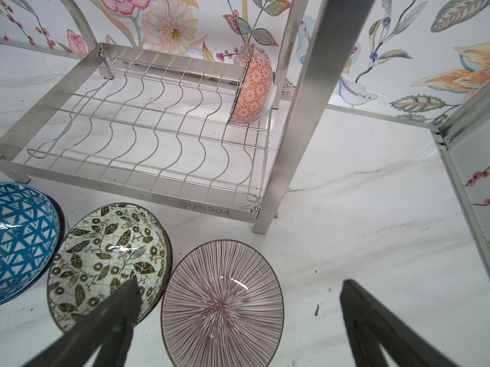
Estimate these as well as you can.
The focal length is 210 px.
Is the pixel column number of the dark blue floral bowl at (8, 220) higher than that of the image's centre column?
No
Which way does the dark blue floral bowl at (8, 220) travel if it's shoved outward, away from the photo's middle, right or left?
Left
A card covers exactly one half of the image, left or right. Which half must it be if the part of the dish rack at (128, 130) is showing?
Right
